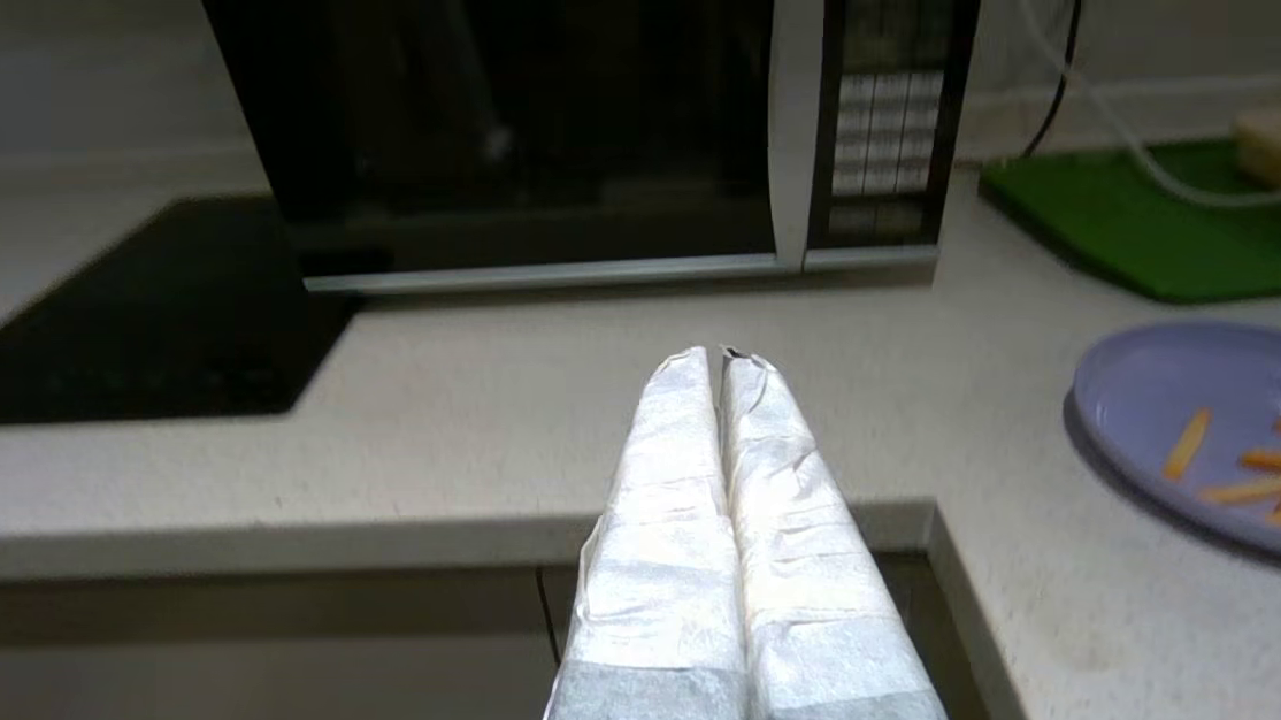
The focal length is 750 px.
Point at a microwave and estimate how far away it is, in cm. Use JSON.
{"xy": [514, 142], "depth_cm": 51.0}
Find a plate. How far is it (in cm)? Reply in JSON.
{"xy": [1250, 372], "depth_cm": 44.5}
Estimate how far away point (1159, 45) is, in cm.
85.1
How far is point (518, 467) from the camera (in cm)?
43.5
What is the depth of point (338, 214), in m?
0.543
